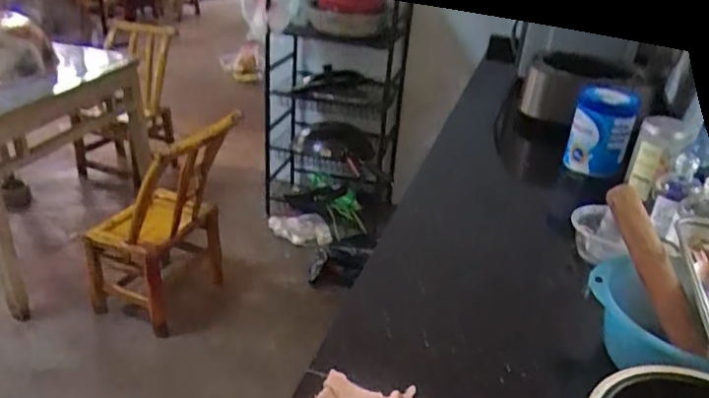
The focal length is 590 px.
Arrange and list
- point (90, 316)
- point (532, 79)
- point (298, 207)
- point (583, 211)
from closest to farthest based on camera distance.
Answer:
point (583, 211)
point (532, 79)
point (90, 316)
point (298, 207)

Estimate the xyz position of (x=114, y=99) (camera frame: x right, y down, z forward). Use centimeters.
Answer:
(-92.4, -38.1, 228.4)

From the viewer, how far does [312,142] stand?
239.8 centimetres

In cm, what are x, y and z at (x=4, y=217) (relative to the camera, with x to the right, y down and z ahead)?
(-109.8, 5.7, 185.9)

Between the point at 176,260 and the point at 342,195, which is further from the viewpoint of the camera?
the point at 342,195

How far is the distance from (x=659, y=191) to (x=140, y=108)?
6.658 feet

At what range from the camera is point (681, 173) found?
3.268 ft

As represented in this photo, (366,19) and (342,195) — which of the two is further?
(342,195)

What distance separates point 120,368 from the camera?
1.67 m

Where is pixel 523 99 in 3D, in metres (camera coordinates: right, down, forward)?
(0.435, -0.258, 1.527)

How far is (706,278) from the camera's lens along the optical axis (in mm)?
778

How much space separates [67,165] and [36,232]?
12.05 inches

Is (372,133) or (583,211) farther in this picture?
(372,133)

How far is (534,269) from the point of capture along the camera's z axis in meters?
0.98

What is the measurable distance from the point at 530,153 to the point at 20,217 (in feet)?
6.70

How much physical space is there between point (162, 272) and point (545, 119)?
144.1cm

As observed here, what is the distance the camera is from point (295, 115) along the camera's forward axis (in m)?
2.44

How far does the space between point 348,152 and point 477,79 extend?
63.5 cm

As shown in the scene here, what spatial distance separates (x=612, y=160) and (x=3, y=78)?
1789 millimetres

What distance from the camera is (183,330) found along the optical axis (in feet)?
6.08

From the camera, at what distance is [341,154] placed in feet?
7.67

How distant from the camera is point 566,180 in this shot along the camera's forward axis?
131.3 cm

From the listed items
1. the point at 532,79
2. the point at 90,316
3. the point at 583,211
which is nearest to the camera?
the point at 583,211
